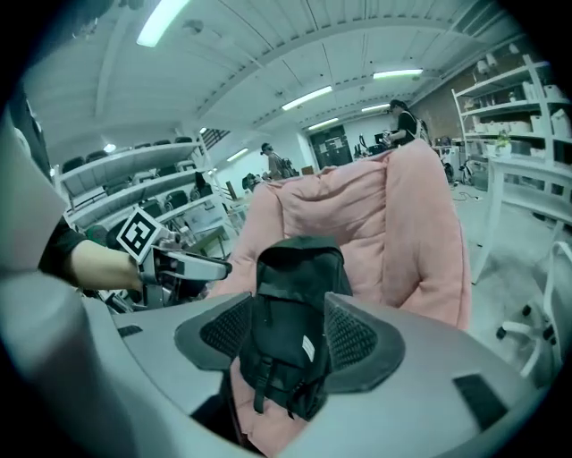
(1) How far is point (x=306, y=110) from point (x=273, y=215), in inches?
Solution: roughly 199.5 inches
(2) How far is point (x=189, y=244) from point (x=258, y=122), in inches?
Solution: roughly 171.5 inches
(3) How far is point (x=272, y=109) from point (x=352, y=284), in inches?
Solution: roughly 183.3 inches
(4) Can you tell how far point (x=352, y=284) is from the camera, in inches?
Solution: roughly 13.6 inches
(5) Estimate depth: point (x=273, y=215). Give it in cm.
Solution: roughly 52.4 centimetres
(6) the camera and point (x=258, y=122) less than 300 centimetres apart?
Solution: no
